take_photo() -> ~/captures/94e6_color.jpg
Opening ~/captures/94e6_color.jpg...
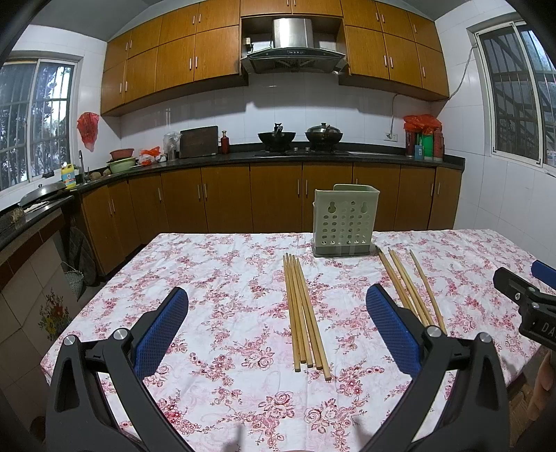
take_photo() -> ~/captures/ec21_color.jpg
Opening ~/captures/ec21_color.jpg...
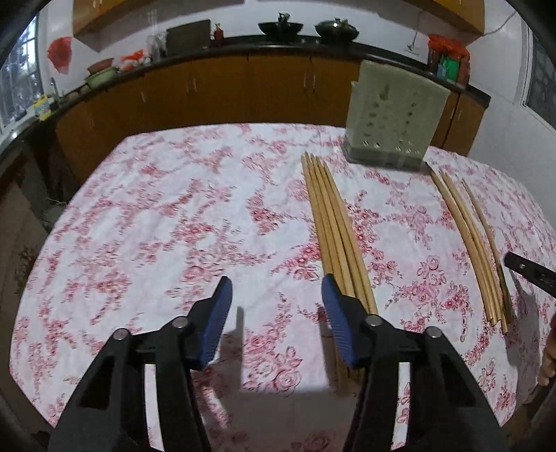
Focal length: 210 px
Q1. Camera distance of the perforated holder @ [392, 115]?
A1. 21.8 centimeters.

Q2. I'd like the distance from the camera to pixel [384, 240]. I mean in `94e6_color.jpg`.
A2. 51.5 centimeters.

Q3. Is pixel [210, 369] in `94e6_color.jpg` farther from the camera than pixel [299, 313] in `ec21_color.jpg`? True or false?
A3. True.

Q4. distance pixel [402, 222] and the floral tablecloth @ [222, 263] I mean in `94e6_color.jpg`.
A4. 169.2 centimeters.

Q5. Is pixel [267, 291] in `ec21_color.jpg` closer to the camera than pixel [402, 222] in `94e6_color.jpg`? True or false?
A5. True.

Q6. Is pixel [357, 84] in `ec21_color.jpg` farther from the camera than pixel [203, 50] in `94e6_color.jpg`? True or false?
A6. False.

